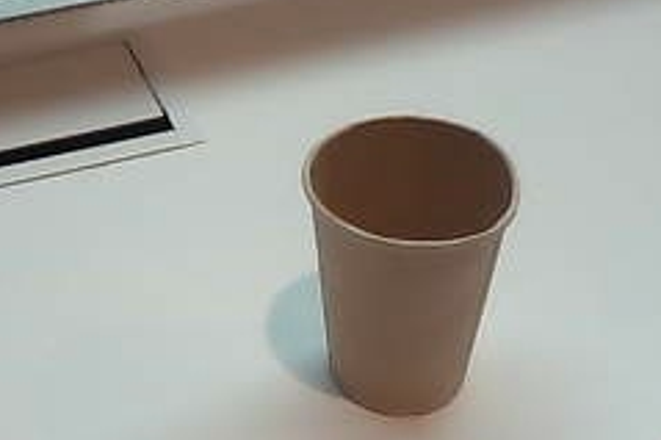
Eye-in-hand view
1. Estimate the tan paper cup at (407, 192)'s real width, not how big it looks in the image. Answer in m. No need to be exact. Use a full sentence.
To fit around the tan paper cup at (407, 192), the fingers should spread 0.06 metres.
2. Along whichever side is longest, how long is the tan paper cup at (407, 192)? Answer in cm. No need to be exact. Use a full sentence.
Physically, the tan paper cup at (407, 192) is about 11 centimetres in length.
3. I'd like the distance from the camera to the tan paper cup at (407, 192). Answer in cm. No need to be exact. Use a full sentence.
Seen from the camera, the tan paper cup at (407, 192) lies at a depth of 47 centimetres.
